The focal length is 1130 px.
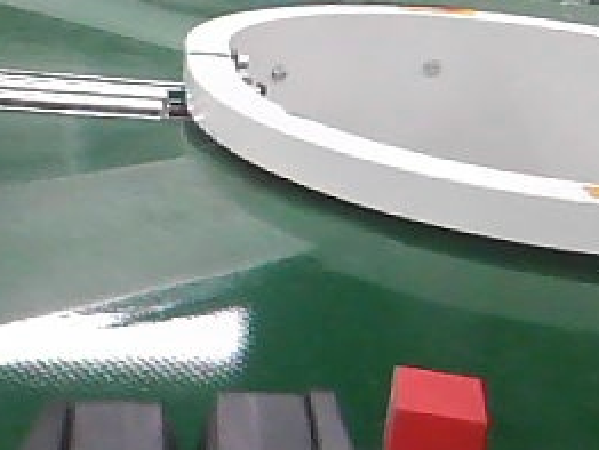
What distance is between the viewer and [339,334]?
57.1 cm

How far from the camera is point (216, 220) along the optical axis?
697mm

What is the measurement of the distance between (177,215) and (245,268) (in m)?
0.084

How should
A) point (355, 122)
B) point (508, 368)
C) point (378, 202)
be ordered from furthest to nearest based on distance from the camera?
point (355, 122) → point (378, 202) → point (508, 368)

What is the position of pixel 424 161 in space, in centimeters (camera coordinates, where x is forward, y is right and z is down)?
(72.7, 7.8, -4.1)

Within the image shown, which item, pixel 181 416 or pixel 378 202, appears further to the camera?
pixel 378 202

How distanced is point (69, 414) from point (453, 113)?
117.7cm

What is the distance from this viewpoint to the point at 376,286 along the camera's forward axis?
0.630 meters

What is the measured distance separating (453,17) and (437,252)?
0.635 meters

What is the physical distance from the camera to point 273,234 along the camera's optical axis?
0.687m

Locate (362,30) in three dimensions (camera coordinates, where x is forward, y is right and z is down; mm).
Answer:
(1228, 67, -210)

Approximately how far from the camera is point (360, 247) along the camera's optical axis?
68.1 centimetres

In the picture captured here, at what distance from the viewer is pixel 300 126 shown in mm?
769

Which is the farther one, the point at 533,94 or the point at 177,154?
the point at 533,94

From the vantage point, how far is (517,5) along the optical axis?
1635 millimetres

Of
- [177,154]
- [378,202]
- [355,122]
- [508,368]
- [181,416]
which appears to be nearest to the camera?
[181,416]

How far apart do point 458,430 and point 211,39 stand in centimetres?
61.5

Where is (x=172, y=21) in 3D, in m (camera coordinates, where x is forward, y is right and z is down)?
(1.258, -0.142, -0.229)

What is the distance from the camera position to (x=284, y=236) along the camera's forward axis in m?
0.685

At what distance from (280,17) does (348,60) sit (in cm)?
10.6

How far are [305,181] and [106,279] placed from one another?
0.634 feet

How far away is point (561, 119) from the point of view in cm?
124.4

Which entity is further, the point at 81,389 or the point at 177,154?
the point at 177,154
